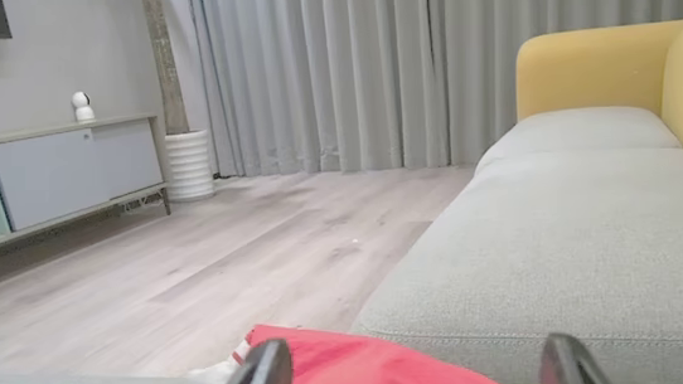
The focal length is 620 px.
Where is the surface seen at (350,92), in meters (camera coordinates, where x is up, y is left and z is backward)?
(0.590, -0.066, -3.987)

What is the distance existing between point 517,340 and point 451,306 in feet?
0.286

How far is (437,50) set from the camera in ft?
12.360

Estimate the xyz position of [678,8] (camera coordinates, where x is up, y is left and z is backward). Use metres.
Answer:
(0.962, -1.760, -3.284)

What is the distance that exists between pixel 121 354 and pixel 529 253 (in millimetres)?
1164

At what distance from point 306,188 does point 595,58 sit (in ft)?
5.476

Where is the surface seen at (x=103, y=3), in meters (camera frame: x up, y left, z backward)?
(0.949, 1.211, -3.560)

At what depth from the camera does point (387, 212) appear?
275.1 cm

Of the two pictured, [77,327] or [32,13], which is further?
[32,13]

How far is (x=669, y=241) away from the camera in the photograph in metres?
0.733

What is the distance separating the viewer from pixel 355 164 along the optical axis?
406.6cm

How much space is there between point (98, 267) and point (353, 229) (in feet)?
3.170

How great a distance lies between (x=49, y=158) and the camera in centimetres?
259.7

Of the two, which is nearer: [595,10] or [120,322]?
[120,322]

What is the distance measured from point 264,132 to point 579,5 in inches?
80.65

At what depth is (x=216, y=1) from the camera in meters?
4.191

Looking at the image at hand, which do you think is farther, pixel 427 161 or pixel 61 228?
pixel 427 161

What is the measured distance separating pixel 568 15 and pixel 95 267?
2709 millimetres

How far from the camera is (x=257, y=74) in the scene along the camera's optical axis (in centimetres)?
419.1

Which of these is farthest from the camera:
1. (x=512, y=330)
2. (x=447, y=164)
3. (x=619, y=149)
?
(x=447, y=164)

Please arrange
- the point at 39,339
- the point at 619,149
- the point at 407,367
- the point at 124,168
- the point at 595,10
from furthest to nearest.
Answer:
the point at 595,10, the point at 124,168, the point at 39,339, the point at 619,149, the point at 407,367

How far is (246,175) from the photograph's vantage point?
4359mm

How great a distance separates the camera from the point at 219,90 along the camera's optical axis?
4308 millimetres
